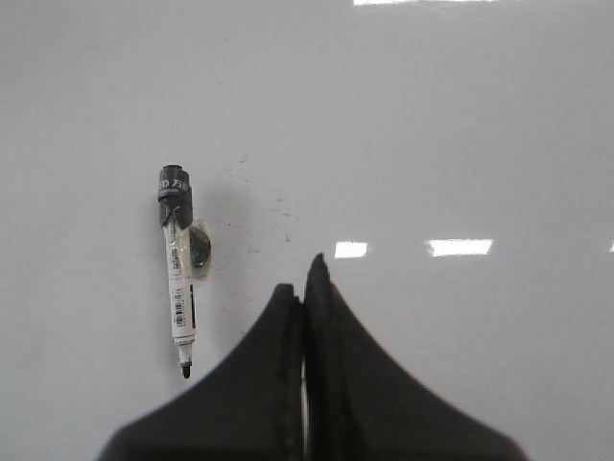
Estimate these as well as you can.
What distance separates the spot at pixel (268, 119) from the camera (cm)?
35.0 cm, roughly.
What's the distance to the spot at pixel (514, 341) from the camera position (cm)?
About 32.6 cm from the camera.
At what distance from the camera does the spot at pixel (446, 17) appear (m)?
About 0.363 m from the camera.
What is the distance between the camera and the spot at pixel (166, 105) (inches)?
I'd say 13.8 in.
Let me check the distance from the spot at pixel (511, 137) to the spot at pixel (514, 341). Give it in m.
Somewhere around 0.146 m.
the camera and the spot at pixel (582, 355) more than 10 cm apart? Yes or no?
yes
